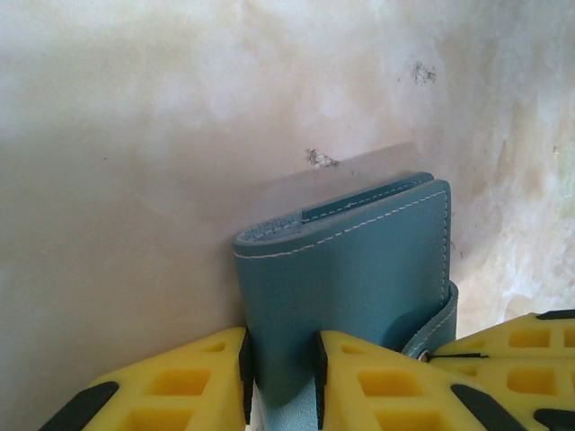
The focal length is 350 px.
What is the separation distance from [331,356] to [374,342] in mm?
34

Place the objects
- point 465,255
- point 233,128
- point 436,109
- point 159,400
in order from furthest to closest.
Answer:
point 465,255
point 436,109
point 233,128
point 159,400

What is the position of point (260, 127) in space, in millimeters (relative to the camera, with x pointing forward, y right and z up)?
(86, -5, 22)

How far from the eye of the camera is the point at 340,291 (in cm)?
9.0

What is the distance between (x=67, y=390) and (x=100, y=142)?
0.164 ft

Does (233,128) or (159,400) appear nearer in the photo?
(159,400)

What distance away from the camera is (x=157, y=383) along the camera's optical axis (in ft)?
0.224

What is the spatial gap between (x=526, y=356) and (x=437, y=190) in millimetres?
51

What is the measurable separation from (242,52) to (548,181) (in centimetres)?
20.7

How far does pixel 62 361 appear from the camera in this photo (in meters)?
0.069

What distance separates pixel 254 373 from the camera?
0.297ft

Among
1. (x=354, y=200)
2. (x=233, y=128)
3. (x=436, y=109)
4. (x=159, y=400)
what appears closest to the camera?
(x=159, y=400)

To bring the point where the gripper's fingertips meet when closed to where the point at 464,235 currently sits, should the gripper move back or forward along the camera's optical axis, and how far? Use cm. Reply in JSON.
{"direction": "forward", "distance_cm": 6.2}

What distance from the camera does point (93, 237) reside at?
0.225ft

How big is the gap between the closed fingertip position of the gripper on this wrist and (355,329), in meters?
0.020

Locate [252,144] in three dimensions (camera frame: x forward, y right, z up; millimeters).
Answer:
(86, -7, 18)

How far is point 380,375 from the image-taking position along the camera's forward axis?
2.78 inches

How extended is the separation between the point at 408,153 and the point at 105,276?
0.330ft

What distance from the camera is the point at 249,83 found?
8.3cm

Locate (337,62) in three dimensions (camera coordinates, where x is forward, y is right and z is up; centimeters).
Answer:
(9.7, 1.5, 4.3)

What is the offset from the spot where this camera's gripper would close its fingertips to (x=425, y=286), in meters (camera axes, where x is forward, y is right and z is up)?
(0.020, 0.045, 0.012)

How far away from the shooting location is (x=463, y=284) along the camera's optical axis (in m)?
0.162

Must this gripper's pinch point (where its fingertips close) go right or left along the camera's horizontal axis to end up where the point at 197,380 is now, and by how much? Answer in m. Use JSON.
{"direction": "left", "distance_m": 0.018}

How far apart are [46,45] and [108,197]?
2.8cm

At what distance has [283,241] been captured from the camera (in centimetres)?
7.9

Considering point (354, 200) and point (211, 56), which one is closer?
point (211, 56)

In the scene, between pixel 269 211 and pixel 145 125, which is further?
pixel 269 211
